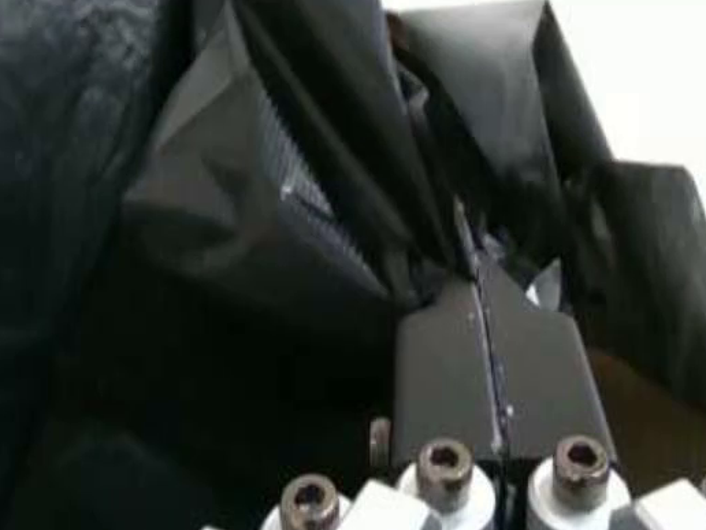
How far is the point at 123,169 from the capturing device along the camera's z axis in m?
0.20

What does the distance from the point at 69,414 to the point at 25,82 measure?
0.07m

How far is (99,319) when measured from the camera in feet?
0.66

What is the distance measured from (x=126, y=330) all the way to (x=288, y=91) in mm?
72

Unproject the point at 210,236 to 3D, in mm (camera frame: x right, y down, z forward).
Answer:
(-38, -6, 184)

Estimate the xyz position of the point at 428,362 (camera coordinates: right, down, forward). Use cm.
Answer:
(1.6, 1.5, 13.7)

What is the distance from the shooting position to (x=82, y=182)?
7.71 inches

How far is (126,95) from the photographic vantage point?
20.6 cm

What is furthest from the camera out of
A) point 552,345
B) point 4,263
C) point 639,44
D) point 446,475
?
point 639,44

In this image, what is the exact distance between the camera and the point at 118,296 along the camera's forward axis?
0.655ft

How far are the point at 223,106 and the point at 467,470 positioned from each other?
113 millimetres

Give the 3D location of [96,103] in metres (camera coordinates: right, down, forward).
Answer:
(-0.074, -0.035, 0.200)

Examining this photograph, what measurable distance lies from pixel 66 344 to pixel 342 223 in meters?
0.09

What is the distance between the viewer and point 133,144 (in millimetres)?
206

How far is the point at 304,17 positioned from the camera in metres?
0.18

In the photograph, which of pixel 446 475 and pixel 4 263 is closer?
pixel 446 475

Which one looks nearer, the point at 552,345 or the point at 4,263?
the point at 552,345

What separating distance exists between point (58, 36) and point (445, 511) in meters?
0.15

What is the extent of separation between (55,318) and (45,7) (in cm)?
6.6

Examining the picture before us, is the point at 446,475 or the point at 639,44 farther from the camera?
the point at 639,44

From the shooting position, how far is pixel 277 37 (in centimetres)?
18.3

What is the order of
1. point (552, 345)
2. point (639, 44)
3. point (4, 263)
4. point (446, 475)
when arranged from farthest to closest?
point (639, 44) > point (4, 263) > point (552, 345) > point (446, 475)

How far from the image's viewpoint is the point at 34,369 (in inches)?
7.47
